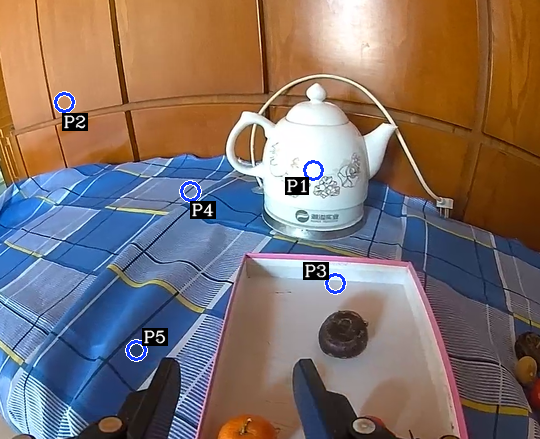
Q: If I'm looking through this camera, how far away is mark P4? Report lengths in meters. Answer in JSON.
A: {"estimate_m": 0.56}
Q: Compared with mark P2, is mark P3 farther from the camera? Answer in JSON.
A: {"estimate": false}
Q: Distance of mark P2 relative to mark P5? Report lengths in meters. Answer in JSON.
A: {"estimate_m": 0.90}
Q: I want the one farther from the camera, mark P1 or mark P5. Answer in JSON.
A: {"estimate": "mark P1"}
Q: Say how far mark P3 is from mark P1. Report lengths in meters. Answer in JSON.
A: {"estimate_m": 0.14}
